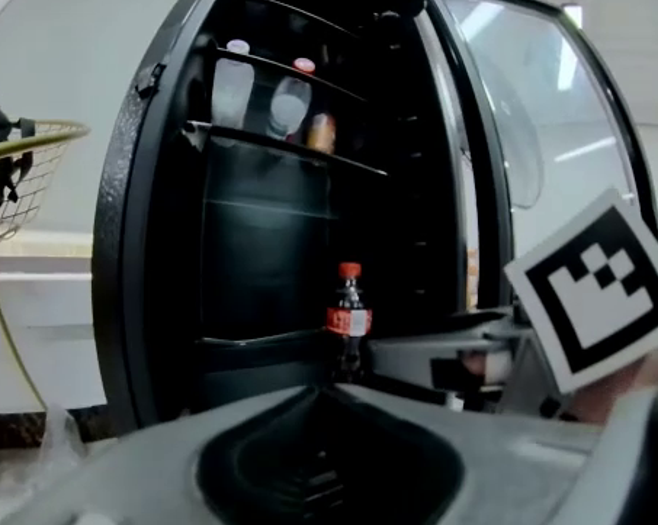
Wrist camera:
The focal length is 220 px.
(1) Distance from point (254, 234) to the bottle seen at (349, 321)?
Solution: 276 mm
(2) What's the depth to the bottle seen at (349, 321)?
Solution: 257 mm
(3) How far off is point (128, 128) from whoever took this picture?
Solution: 93 mm
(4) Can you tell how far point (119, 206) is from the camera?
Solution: 92 mm
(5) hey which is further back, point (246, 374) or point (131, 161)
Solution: Point (246, 374)
